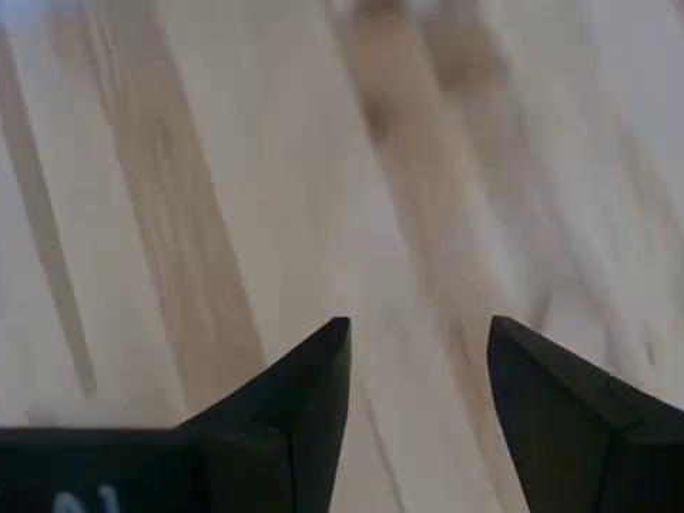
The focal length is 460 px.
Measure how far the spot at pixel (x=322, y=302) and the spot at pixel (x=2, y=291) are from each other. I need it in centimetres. The straight-line distance between the spot at pixel (x=322, y=302) and the spot at pixel (x=2, y=291) is 18.2 centimeters.
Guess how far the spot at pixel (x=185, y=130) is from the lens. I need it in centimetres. The z-distance from the camera to the spot at pixel (x=185, y=130) is 26.4 centimeters.
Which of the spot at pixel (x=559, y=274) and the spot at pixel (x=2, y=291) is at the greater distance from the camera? Measured from the camera, the farther of the spot at pixel (x=559, y=274) and the spot at pixel (x=2, y=291) is the spot at pixel (x=2, y=291).
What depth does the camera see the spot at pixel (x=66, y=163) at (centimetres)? The camera sees the spot at pixel (x=66, y=163) at a depth of 27.3 centimeters.
